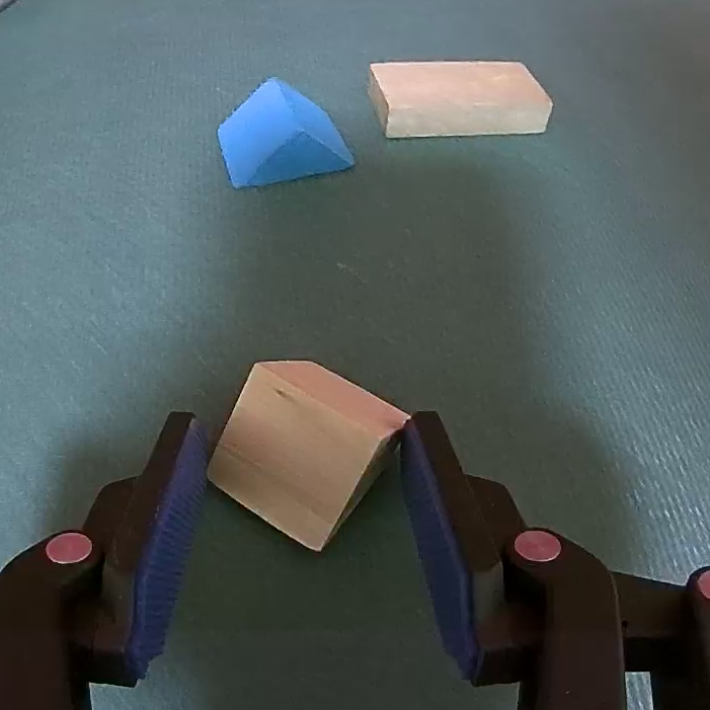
Is the breadth of the wooden cube seen at (302, 447) smaller than 3 inches? True or false?
true

please estimate depth for the long wooden block seen at (419, 99)
Use inches. Reply in plain English.
About 7.8 inches from the camera.

